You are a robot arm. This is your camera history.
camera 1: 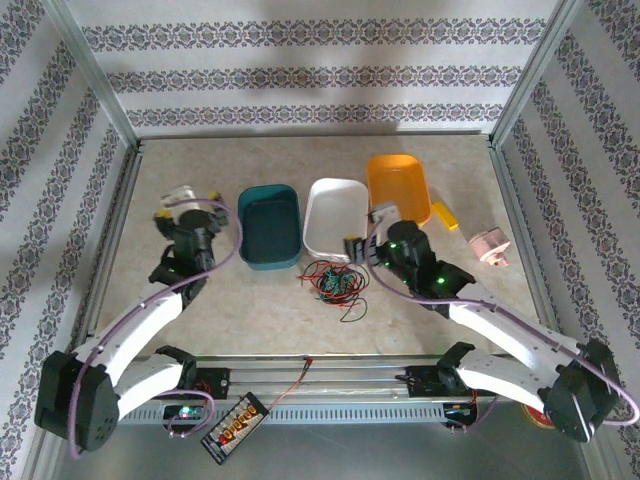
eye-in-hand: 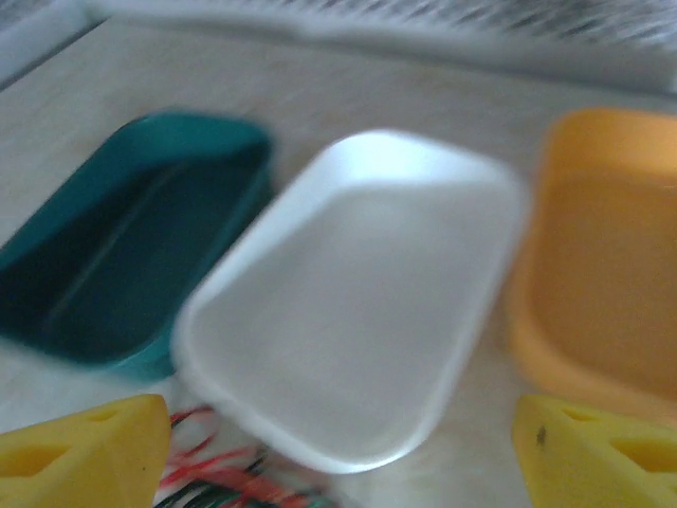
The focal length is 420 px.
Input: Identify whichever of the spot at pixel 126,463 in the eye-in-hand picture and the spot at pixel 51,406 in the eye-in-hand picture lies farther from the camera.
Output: The spot at pixel 51,406 in the eye-in-hand picture
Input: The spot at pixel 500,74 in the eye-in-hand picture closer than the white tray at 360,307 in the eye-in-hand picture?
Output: No
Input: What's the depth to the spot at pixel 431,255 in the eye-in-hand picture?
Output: Roughly 0.342 m
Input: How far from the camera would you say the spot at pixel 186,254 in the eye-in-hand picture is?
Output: Roughly 0.368 m
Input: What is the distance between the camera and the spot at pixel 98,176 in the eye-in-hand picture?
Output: Roughly 0.373 m
